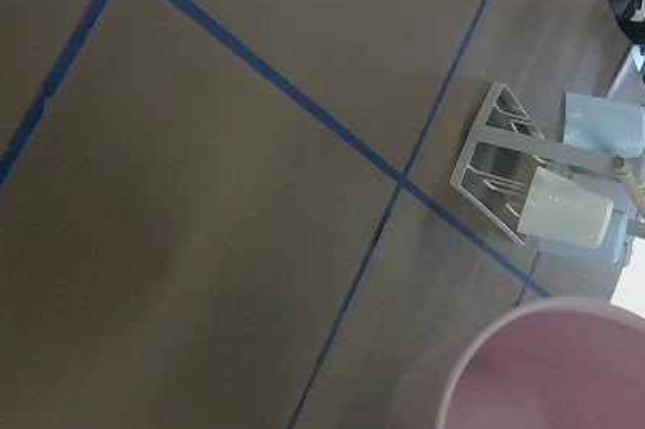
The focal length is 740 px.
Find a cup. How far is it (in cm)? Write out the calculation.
Pixel: (563, 210)
Opposite edges: (527, 198), (606, 227)
Size in the image = sqrt((606 - 527)**2 + (227 - 198)**2) = 84 px
True size ~ 8.3 cm
Depth = focal length * true size / size in the image = 740 * 8.3 / 84 = 73.1 cm
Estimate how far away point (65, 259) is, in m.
0.483
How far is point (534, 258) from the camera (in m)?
1.060
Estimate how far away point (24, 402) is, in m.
0.484
